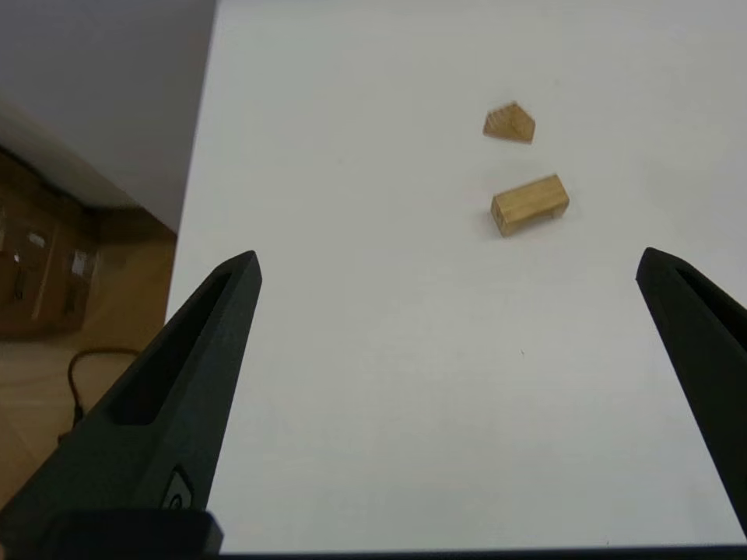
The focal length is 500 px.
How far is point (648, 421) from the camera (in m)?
0.400
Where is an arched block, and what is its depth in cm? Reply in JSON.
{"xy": [529, 205], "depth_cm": 42.9}
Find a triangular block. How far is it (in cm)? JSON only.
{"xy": [510, 124], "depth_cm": 47.3}
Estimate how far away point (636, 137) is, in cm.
47.9
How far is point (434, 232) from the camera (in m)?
0.457
